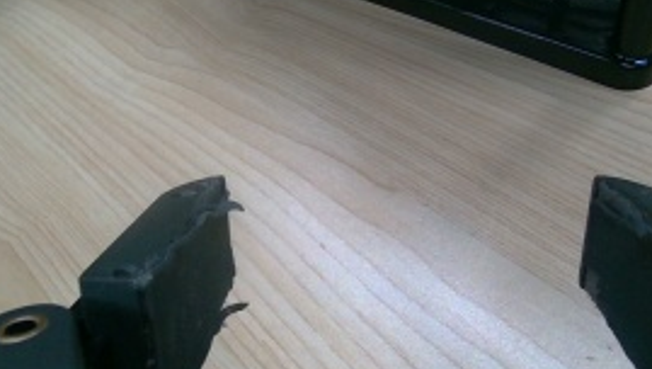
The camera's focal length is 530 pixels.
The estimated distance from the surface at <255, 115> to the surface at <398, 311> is 11.5 cm.
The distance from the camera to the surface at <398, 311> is 17.6 cm.
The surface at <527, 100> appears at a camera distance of 20.7 cm.
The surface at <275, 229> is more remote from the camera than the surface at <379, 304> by 2.8 cm.
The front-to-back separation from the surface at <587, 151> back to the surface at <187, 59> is 9.2 cm.
